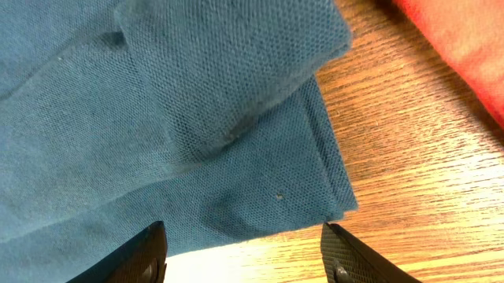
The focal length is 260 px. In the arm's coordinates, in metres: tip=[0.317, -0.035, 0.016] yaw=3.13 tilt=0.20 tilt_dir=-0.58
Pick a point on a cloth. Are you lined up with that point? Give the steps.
Cloth: at (459, 23)
Going straight down, the gripper lands at: (254, 212)
Gap right in the picture ≈ 0.059 m
Gap up in the picture ≈ 0.072 m
Picture right, in the arm's axes = (cos(yaw), sin(yaw)) = (cos(3.13), sin(3.13)) = (-1.000, 0.012)
Picture up, in the arm's axes = (-sin(yaw), cos(yaw)) = (-0.012, -1.000)
Move = gap right × picture right + gap up × picture up = 0.059 × (-1.000, 0.012) + 0.072 × (-0.012, -1.000) = (-0.060, -0.071) m
New position = tip + move = (0.317, -0.035) + (-0.060, -0.071) = (0.257, -0.106) m
Distance to move = √((-0.060)² + (-0.071)²) = 0.093 m
Lined up (within 0.02 m)? 0.093 ≥ 0.02, so no
